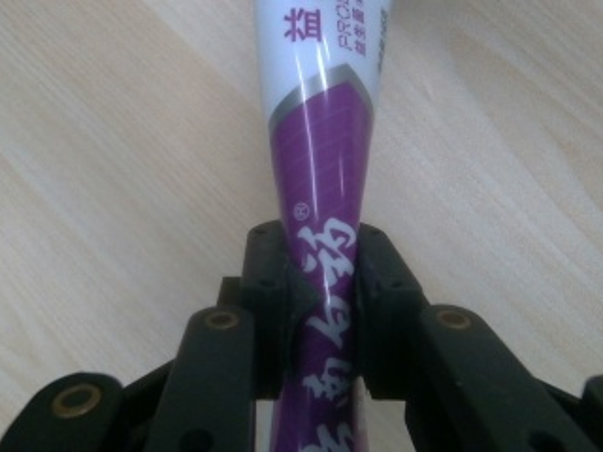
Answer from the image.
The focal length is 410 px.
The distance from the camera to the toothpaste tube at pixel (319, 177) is 84mm.
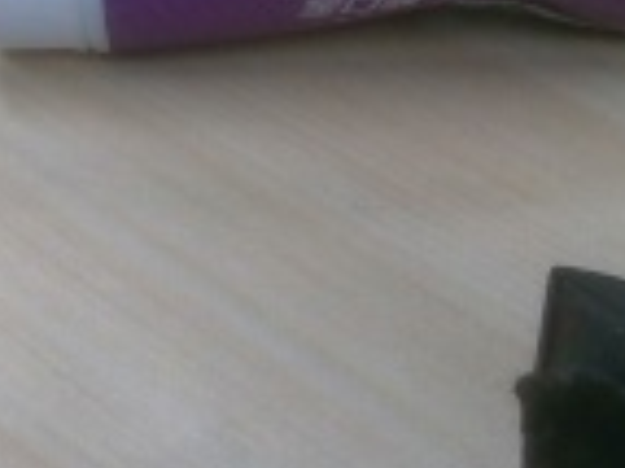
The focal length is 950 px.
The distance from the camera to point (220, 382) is 149mm.
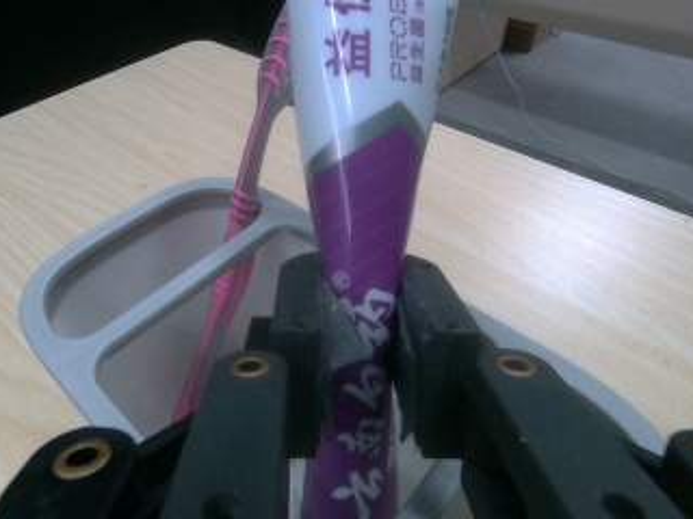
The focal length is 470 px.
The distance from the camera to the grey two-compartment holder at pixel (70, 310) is 121mm.
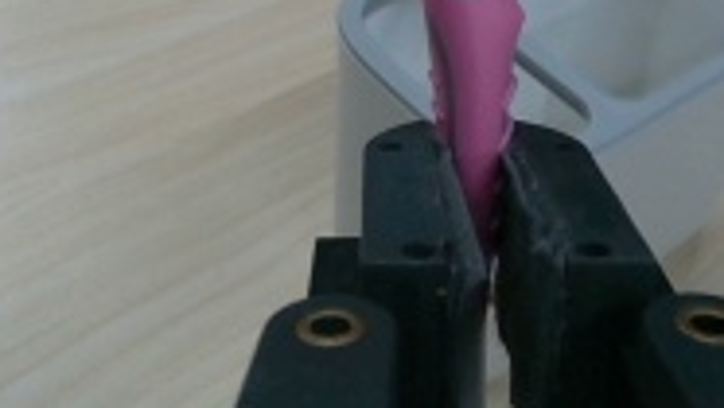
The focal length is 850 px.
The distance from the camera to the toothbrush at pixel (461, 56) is 99mm.
